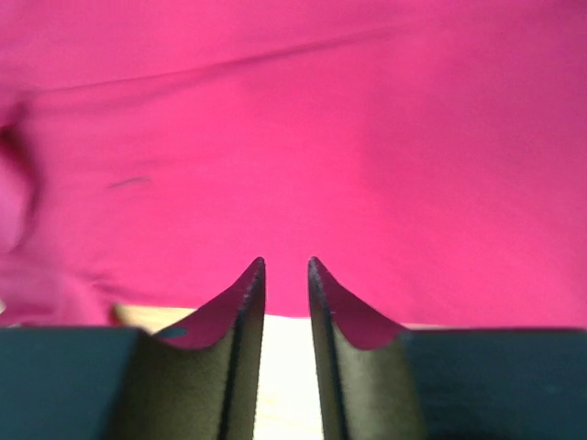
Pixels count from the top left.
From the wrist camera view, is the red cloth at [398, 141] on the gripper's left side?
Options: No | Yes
No
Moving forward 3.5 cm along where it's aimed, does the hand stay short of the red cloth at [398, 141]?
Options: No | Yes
Yes
